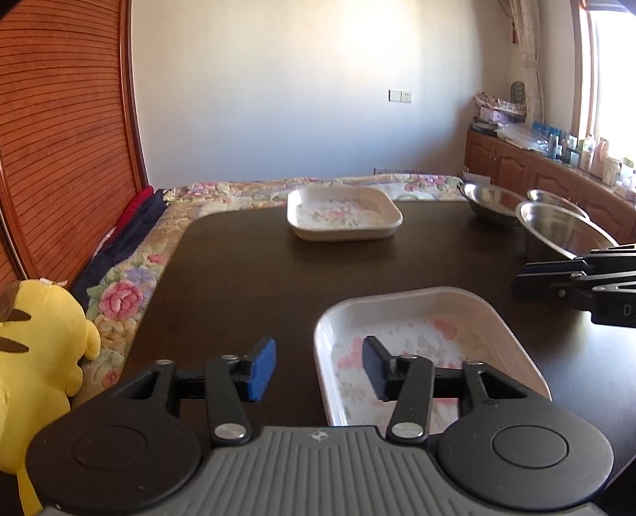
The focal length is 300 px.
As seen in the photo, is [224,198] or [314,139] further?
[314,139]

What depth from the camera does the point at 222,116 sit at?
1.774 m

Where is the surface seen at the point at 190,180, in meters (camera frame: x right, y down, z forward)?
(-0.915, -0.562, 1.969)

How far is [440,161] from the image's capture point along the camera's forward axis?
205.7 cm

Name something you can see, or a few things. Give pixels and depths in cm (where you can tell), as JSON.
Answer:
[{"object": "floral cloth", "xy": [121, 293], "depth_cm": 58.3}, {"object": "white square floral plate", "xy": [431, 337], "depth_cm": 20.3}, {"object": "cluttered wooden sideboard", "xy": [558, 167], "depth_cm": 111.7}, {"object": "yellow plush toy", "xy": [32, 349]}]

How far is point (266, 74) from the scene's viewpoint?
1.666 meters

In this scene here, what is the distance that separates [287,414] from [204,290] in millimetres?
157

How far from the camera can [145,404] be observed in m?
0.062

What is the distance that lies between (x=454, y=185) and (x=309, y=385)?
1358 millimetres

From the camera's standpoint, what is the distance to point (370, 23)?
4.999 ft

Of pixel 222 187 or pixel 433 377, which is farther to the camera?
pixel 222 187

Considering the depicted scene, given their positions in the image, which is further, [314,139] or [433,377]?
[314,139]

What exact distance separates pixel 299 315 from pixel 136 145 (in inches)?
43.99

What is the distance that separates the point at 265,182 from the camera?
4.444 ft

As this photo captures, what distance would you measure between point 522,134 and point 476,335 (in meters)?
1.903

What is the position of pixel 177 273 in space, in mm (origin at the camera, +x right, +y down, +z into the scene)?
(-155, 15, 305)

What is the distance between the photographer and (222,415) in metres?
0.063

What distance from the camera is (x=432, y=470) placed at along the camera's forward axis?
0.045m
